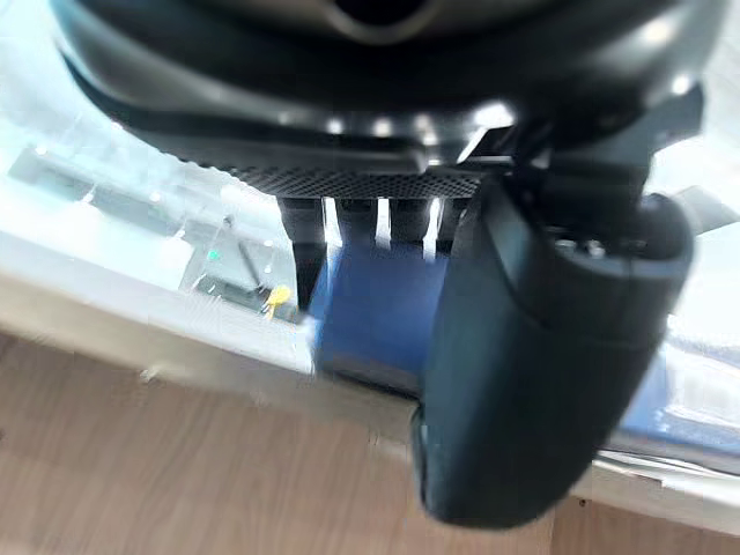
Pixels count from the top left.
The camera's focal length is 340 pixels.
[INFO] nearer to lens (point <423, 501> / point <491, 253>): Point <491, 253>
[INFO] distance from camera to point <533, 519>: 6.8 centimetres
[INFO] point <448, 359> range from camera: 6.9 centimetres
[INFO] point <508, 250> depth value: 5.0 centimetres
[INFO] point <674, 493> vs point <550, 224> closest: Point <550, 224>
